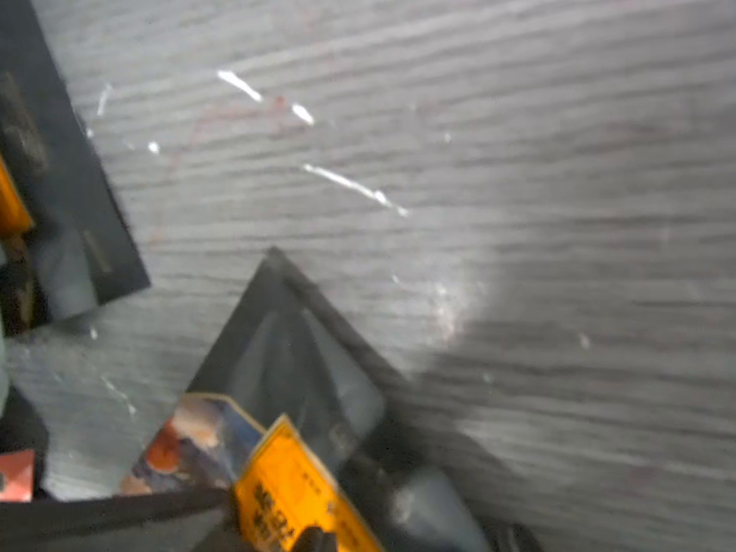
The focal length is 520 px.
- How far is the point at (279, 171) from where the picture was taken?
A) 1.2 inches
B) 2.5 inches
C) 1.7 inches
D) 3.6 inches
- D
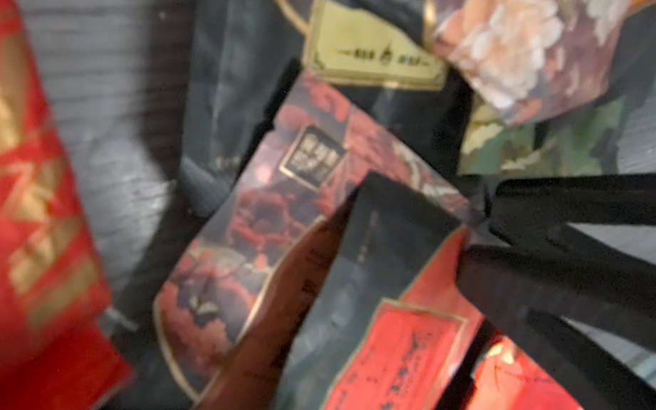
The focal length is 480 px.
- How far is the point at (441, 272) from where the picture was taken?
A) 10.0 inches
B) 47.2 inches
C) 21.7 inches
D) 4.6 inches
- D
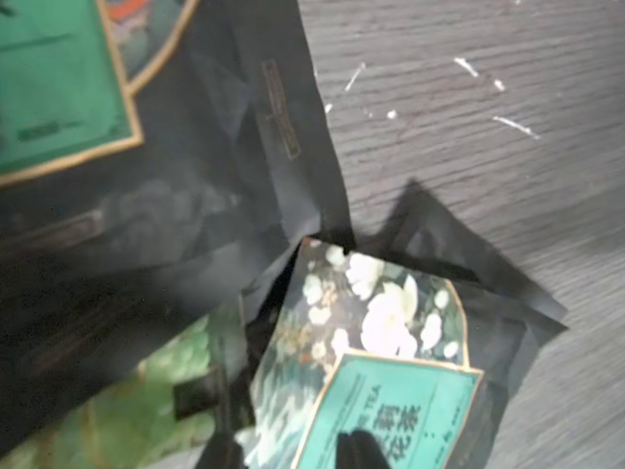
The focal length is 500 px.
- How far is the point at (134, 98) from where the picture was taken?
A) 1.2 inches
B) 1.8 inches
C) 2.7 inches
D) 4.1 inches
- C
